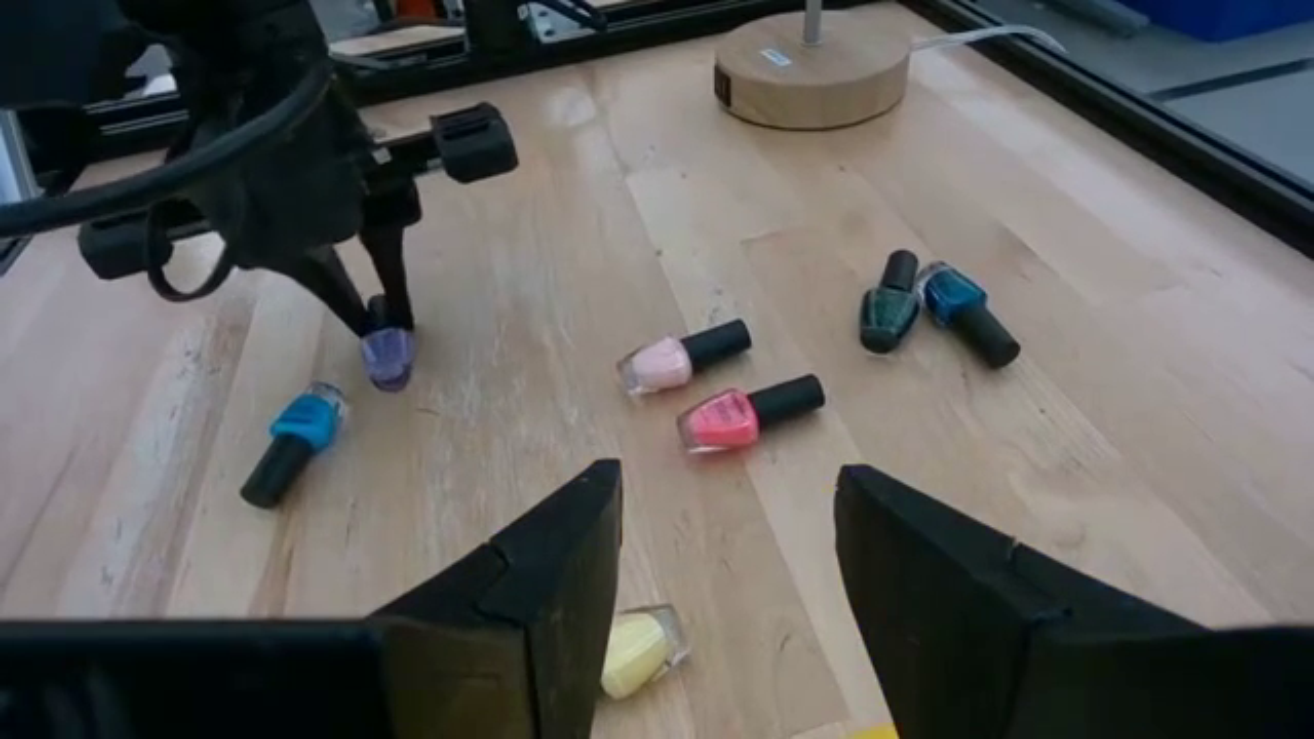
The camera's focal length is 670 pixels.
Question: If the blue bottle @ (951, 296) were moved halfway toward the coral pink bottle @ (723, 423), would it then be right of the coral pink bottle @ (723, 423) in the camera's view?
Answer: yes

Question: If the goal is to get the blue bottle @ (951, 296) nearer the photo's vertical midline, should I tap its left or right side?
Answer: right

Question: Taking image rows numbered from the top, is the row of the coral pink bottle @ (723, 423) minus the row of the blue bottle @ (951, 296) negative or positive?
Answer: positive

